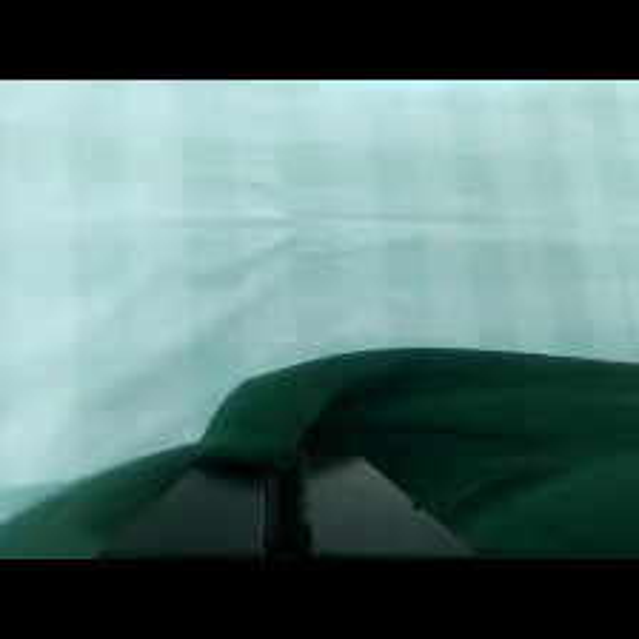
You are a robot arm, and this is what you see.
Question: Tell me the distance from the camera to the spot at x=152, y=249.
Answer: Roughly 47.9 centimetres.

Question: Would you say the spot at x=594, y=149 lies more than 36 centimetres from where the camera is?
Answer: Yep.

Question: Could you estimate how far the spot at x=377, y=329 is from the camera?
Answer: Roughly 52.2 centimetres.

Question: From where the camera sits, does the spot at x=560, y=306 lie nearer than the spot at x=286, y=320?
Answer: Nope.

Question: What's the camera's distance to the spot at x=61, y=161?
Answer: Roughly 47.2 centimetres.

Question: How far into the scene is the spot at x=192, y=358, counting from the camera?
Answer: Roughly 47.0 centimetres.

Question: how far away is the spot at x=377, y=329 from the spot at x=286, y=320
Answer: Roughly 7.3 centimetres.

